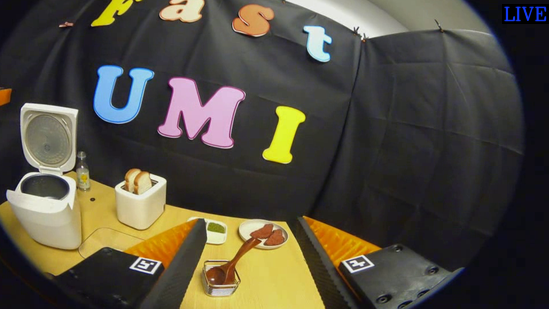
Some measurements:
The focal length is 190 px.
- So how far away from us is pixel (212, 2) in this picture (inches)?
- 24 inches
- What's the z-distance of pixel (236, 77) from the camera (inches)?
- 30 inches
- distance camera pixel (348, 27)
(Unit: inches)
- 39 inches
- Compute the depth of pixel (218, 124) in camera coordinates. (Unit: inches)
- 31 inches
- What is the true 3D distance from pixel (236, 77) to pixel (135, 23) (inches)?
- 28 inches
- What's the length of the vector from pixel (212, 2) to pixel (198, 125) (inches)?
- 31 inches
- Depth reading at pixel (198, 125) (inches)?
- 30 inches
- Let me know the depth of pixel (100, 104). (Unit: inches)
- 22 inches
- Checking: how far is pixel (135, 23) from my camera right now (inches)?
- 20 inches
